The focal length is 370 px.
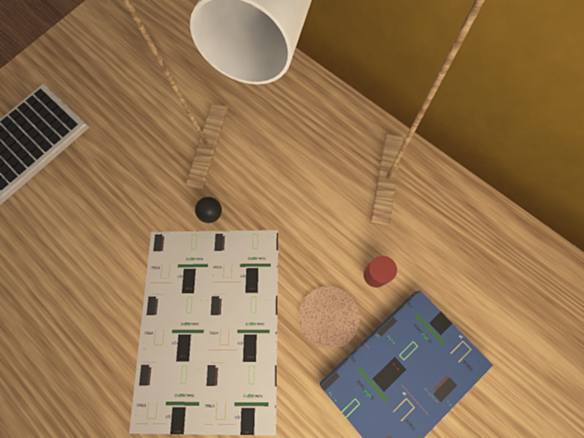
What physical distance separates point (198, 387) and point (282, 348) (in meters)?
0.13

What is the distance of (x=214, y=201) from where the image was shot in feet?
1.92

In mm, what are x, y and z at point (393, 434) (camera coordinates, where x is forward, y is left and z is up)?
(486, -132, -281)

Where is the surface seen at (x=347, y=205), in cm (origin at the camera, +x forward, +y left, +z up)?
(61.3, -9.2, 2.2)

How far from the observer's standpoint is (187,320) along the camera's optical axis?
1.879 feet

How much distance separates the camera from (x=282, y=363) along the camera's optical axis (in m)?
0.55

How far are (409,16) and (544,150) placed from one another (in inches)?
12.78

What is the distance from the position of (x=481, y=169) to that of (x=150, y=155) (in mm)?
667

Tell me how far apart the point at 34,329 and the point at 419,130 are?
825 mm

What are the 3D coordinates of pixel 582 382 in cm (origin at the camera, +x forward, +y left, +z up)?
(52.5, -40.8, -23.0)

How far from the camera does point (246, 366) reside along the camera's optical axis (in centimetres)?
55.0

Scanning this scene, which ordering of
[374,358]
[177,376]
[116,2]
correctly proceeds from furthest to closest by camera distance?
[116,2]
[177,376]
[374,358]

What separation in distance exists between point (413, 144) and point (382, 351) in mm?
344

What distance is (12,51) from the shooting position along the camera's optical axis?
185.8 centimetres

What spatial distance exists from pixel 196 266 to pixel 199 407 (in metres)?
0.20

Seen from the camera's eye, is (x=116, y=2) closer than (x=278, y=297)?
No

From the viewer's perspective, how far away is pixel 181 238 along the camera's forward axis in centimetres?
61.0

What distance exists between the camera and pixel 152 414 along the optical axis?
0.54 metres

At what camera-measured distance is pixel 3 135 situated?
661 millimetres

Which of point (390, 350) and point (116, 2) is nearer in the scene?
point (390, 350)

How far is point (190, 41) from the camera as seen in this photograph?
2.363ft

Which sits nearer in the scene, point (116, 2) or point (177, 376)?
point (177, 376)

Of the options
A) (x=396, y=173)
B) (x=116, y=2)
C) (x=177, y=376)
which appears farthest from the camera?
(x=116, y=2)
